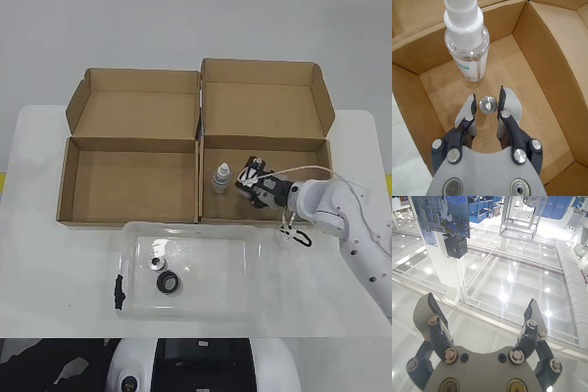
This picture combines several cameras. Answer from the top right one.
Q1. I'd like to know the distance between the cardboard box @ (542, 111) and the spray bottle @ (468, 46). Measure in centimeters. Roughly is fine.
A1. Around 18 cm, point to point.

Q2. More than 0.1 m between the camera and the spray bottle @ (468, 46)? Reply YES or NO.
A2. NO

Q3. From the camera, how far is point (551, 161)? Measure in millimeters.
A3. 175 mm, roughly.

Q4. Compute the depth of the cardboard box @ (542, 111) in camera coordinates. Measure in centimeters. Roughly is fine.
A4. 18 cm.

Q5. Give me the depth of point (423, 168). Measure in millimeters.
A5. Looks like 157 mm.

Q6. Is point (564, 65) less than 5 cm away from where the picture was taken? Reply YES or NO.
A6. NO

